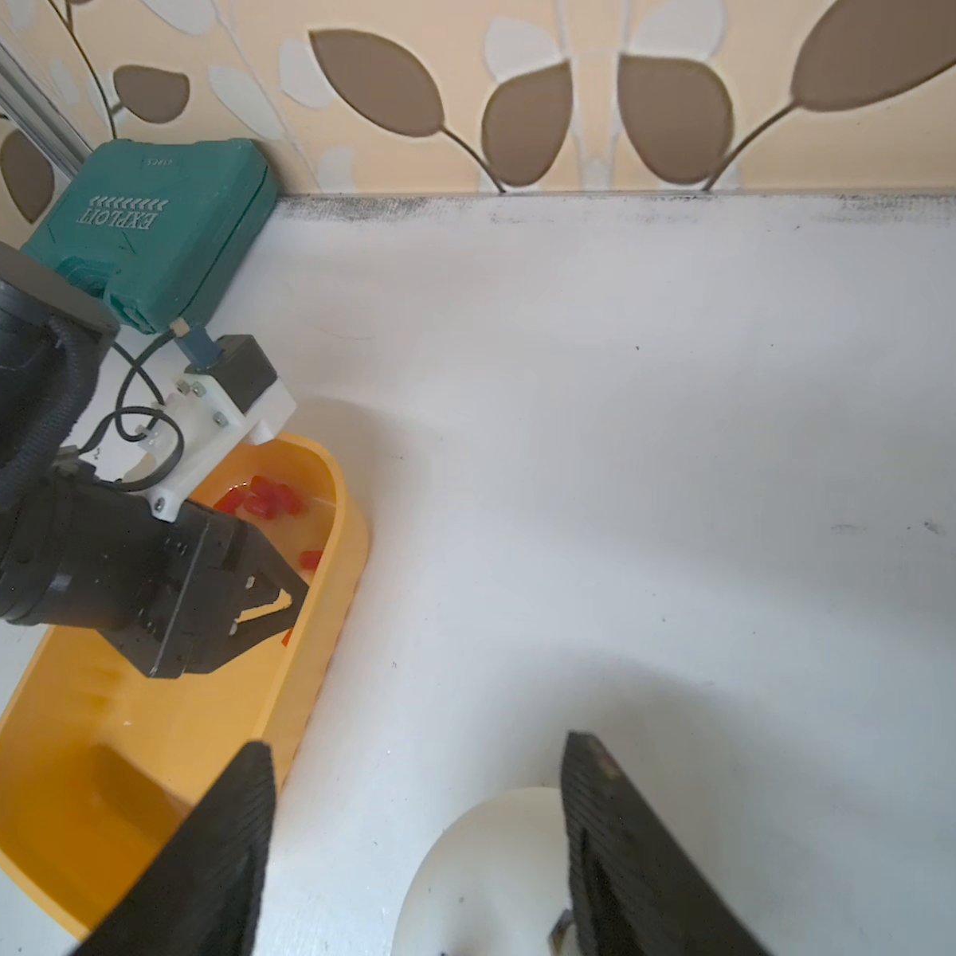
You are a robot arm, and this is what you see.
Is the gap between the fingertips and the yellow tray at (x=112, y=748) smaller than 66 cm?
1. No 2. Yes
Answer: 2
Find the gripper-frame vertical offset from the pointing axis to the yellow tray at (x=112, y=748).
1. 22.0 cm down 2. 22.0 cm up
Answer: 1
